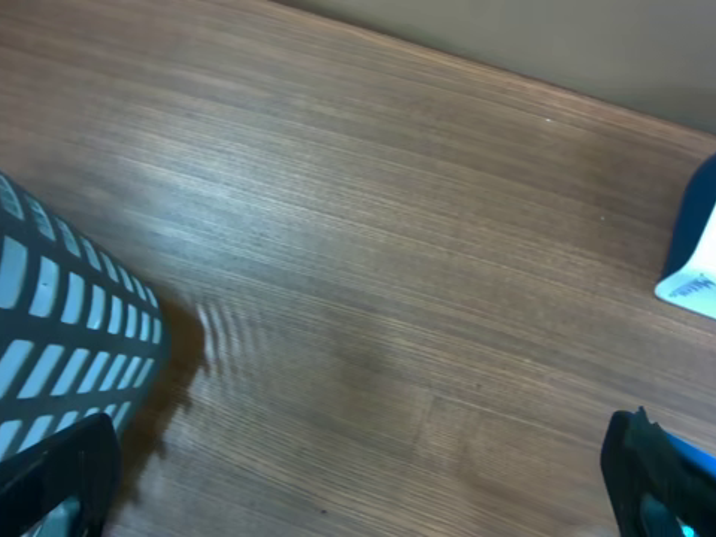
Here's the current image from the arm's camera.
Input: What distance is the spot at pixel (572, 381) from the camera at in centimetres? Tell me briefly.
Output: Looks like 35.7 centimeters.
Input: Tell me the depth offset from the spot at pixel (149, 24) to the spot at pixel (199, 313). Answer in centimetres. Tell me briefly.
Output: I'd say -7.1 centimeters.
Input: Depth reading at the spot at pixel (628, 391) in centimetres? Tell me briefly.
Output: Maybe 35.3 centimeters.
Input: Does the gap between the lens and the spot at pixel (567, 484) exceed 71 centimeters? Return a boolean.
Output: False
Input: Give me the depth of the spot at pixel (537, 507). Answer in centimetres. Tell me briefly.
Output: Maybe 33.7 centimeters.
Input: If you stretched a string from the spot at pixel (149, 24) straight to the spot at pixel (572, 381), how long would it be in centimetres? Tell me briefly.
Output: My estimate is 48.4 centimeters.
